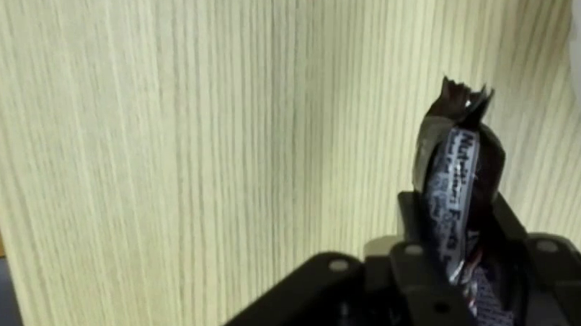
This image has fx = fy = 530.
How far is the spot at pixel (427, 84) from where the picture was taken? 10.2 in
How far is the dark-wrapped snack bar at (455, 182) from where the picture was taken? 5.8 in
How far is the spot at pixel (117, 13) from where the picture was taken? 10.4 in
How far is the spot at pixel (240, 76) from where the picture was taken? 10.6 in
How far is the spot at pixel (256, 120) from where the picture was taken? 11.0 in
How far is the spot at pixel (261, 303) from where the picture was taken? 4.3 in
